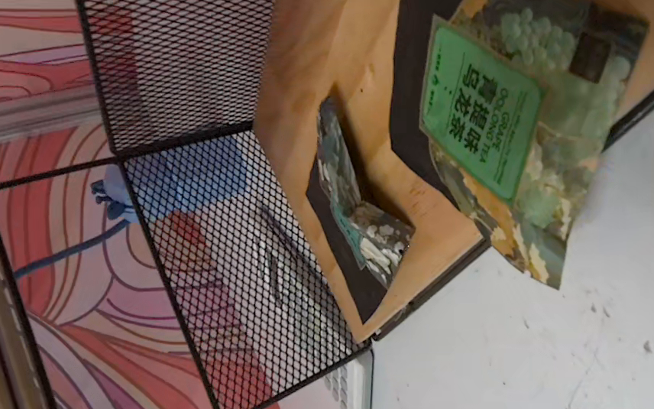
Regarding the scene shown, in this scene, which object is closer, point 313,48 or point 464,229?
point 464,229

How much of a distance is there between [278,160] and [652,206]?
0.25 m

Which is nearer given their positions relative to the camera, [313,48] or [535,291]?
[535,291]

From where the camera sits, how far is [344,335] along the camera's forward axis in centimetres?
36.3

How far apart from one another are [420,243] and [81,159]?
68.8 cm

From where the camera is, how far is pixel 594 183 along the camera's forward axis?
0.471 feet

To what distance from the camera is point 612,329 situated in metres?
0.15

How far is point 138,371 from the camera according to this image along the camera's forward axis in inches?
28.54

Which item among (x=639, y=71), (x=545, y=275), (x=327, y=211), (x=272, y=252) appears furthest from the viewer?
(x=272, y=252)

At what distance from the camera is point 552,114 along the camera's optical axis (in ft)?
0.41

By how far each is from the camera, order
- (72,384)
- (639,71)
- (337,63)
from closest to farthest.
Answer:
(639,71)
(337,63)
(72,384)

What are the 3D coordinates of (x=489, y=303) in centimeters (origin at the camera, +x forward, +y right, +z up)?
(21.4, 7.1, -4.0)

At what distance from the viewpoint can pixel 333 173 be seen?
0.26 m

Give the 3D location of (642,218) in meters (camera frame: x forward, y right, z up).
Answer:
(0.131, 0.091, -0.004)

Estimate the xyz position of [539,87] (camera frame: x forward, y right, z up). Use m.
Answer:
(0.128, 0.057, 0.030)

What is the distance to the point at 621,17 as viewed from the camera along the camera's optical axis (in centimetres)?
10.5

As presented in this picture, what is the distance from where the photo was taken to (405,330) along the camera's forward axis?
0.981 feet

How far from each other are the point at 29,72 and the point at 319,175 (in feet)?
1.92

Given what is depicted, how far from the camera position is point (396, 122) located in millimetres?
204

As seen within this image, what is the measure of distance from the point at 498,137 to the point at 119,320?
68.2 cm

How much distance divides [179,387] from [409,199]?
23.43 inches

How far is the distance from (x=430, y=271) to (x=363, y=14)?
0.338ft

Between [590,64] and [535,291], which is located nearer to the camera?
[590,64]
